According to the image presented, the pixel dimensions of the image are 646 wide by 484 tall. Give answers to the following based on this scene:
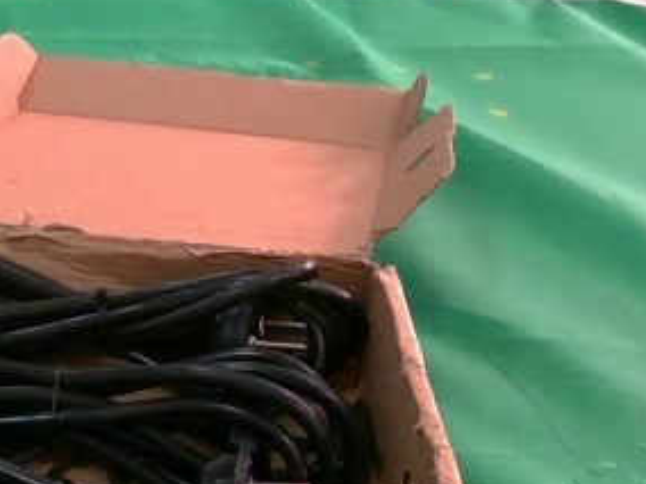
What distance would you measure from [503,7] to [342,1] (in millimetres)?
124

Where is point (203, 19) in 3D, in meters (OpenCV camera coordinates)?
(-0.089, -0.166, 0.654)

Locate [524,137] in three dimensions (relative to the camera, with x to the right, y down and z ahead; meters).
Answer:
(0.113, -0.060, 0.521)

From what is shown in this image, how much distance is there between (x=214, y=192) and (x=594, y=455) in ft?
0.681

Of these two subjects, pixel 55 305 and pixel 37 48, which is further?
pixel 37 48

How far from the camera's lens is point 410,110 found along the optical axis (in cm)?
49.1

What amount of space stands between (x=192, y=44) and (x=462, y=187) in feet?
0.786

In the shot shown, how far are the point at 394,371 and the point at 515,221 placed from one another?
17.8 cm

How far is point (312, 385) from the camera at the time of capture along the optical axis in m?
0.294

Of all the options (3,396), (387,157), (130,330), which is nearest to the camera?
(3,396)

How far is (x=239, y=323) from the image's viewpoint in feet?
1.009

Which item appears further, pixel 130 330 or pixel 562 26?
pixel 562 26

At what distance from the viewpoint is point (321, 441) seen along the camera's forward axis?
283 mm

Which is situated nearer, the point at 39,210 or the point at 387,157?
the point at 39,210

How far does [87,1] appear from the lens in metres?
0.676

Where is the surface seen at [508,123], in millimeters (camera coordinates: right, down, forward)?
(107, -70, 536)

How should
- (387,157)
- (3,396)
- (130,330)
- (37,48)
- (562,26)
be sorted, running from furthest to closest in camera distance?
(562,26)
(37,48)
(387,157)
(130,330)
(3,396)

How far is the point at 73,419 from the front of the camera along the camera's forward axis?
0.927 ft

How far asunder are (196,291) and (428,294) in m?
0.127

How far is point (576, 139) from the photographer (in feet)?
1.722

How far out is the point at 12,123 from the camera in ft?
1.618

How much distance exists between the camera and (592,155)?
51.0 cm

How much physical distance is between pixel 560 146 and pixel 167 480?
12.81 inches
